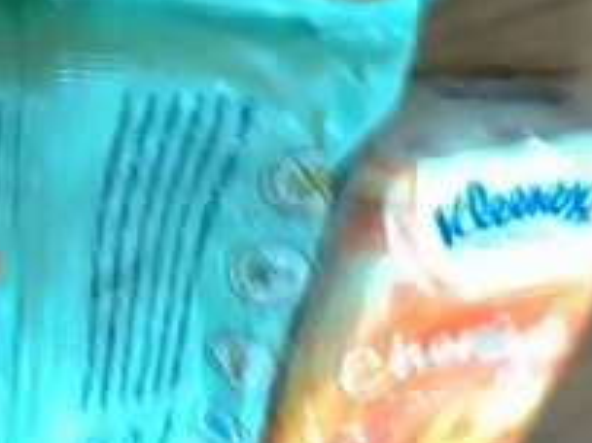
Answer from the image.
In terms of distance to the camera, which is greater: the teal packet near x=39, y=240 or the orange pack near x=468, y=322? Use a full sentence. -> In terms of distance to the camera, between the teal packet near x=39, y=240 and the orange pack near x=468, y=322 the larger belongs to the orange pack.
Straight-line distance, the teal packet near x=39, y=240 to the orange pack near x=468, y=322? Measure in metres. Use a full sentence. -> A straight line from the teal packet near x=39, y=240 to the orange pack near x=468, y=322 would be 0.075 metres long.
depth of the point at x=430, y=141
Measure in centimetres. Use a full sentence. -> In this image, the depth of the point at x=430, y=141 is roughly 14.4 centimetres.
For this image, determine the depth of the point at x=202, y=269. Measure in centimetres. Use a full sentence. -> In camera coordinates, the point at x=202, y=269 has a depth of 13.6 centimetres.
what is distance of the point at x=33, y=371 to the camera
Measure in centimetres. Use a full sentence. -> The z-distance from the camera to the point at x=33, y=371 is 13.5 centimetres.
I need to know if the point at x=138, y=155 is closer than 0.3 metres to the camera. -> Yes
